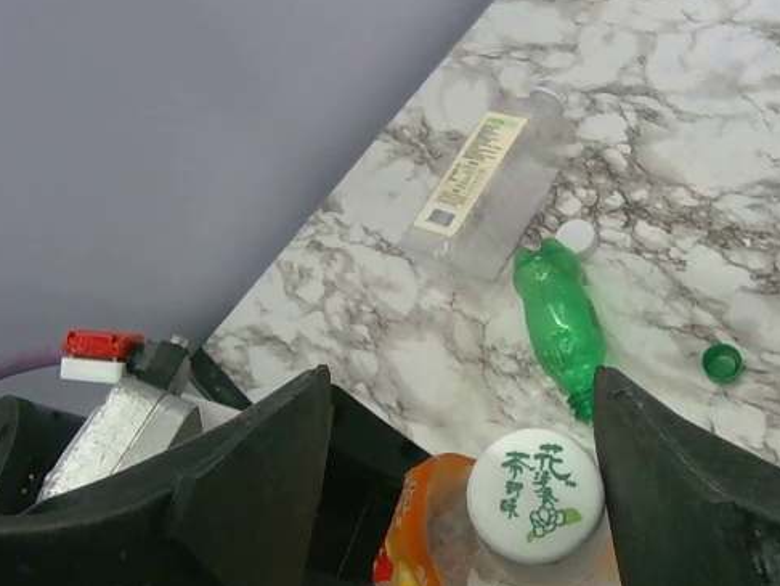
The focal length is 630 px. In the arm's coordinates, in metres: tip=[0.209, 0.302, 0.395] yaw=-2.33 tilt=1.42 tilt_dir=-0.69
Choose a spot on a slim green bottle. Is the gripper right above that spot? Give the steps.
Slim green bottle: at (562, 321)
Going straight down, the gripper lands at: (681, 578)
Error right in the picture: about -0.057 m
Error up in the picture: about 0.192 m
Picture right, in the arm's axes = (cos(yaw), sin(yaw)) = (cos(-2.33), sin(-2.33)) = (-0.688, -0.725)
Picture up, in the arm's axes = (-sin(yaw), cos(yaw)) = (0.725, -0.688)
Move = error right * picture right + error up * picture up = -0.057 * (-0.688, -0.725) + 0.192 * (0.725, -0.688) = (0.178, -0.091) m
Target = tip + move = (0.209, 0.302) + (0.178, -0.091) = (0.387, 0.211) m
Distance to move = sqrt(0.178^2 + (-0.091)^2) = 0.200 m
Lined up (within 0.02 m)? 0.200 >= 0.02, so no
